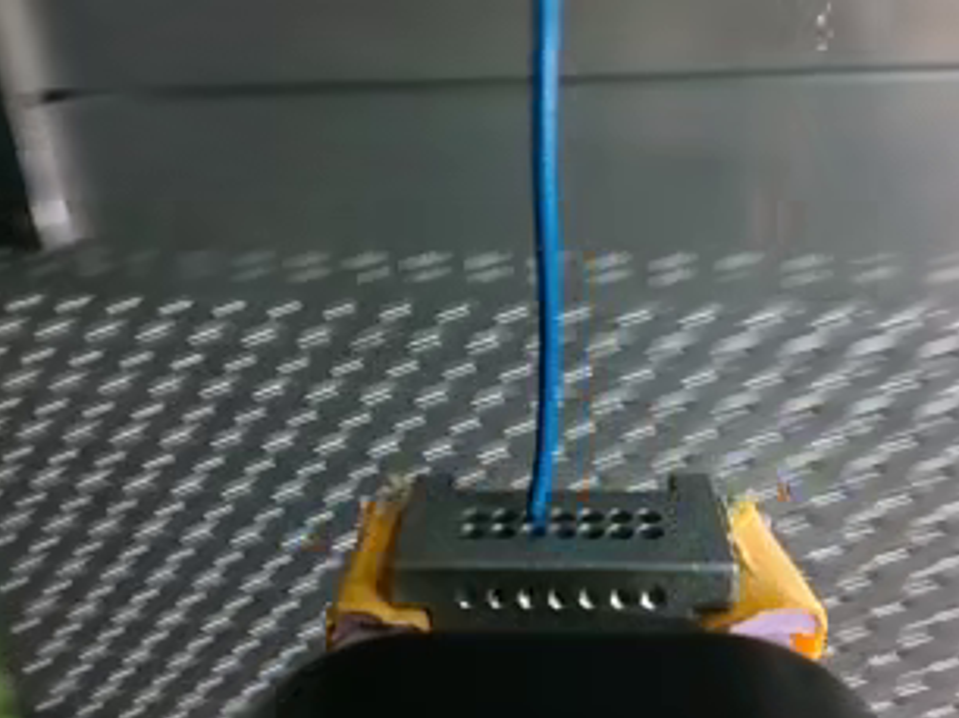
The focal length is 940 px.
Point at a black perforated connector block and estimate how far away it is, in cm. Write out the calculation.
Position in the image: (625, 569)
Edge pixels: (393, 551), (731, 551)
Span in pixels = 731 - 393 = 338 px
Actual span ≈ 4.1 cm
Depth = focal length * actual span / span in pixels = 940 * 4.1 / 338 = 11.4 cm
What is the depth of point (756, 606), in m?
0.112
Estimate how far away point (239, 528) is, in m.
0.357
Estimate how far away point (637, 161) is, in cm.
28.0
